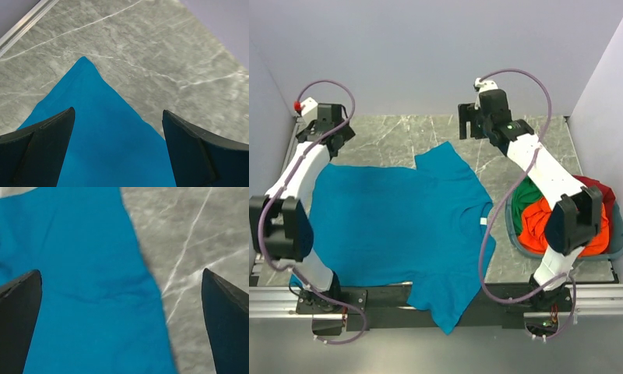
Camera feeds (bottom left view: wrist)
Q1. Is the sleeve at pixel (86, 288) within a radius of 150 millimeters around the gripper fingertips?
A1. No

